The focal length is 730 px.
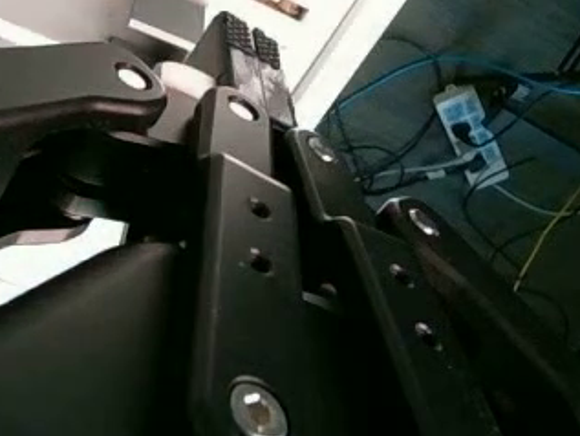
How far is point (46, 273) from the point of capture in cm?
43.9

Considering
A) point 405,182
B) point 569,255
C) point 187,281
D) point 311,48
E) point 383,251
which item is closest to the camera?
point 187,281

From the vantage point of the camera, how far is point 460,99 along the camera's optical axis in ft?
4.411

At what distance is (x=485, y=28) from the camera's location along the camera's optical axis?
128.2cm

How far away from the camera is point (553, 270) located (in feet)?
5.458

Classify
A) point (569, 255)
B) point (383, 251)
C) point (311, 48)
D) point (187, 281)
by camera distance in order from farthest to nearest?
point (569, 255), point (311, 48), point (383, 251), point (187, 281)

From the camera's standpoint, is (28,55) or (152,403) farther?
(28,55)

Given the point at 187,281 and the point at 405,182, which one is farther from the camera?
the point at 405,182

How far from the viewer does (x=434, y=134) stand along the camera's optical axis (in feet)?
4.659

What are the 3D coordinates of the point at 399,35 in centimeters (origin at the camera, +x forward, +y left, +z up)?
(128.1, -19.1, 32.1)

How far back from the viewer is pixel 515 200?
5.011ft

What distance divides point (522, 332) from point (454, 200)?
56.68 inches

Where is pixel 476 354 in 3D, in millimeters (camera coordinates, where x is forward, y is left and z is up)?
(116, -27, -20)

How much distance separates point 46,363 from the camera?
67 millimetres

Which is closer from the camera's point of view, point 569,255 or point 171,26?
point 171,26

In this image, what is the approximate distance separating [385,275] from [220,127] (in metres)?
0.035

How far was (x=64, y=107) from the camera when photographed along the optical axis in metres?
0.097

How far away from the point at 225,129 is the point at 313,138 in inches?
0.98

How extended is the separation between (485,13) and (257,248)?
127.2 cm

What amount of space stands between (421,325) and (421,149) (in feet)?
4.508

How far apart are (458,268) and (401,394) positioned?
41 mm

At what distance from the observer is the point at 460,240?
5.12 inches

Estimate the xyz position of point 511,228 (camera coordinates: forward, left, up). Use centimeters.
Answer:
(157.8, -45.1, -1.6)
